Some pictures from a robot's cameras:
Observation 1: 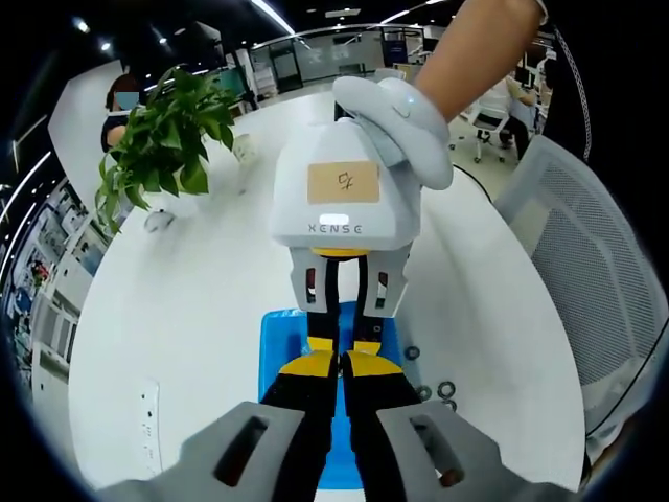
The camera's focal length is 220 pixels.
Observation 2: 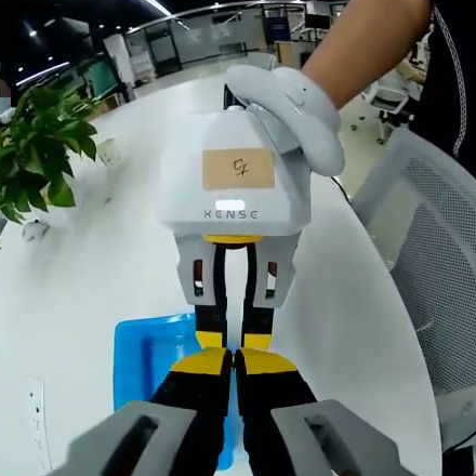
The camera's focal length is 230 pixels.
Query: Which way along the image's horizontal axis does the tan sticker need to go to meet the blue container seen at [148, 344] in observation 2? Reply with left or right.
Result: left
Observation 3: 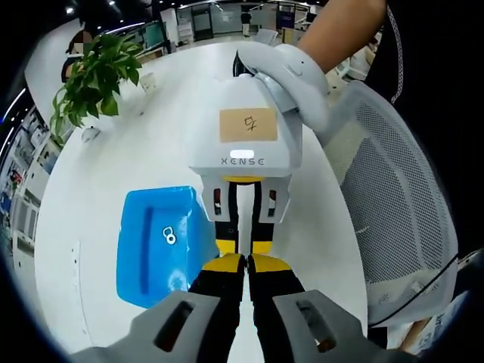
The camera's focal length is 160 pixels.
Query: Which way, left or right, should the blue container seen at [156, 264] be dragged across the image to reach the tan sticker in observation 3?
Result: right
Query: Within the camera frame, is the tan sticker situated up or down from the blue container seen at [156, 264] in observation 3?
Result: up
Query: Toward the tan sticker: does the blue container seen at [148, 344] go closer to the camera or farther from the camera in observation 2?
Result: closer
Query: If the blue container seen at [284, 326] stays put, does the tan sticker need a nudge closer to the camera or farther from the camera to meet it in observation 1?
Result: farther
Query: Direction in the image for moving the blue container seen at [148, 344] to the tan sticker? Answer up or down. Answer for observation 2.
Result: up
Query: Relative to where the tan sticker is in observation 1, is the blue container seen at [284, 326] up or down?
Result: down
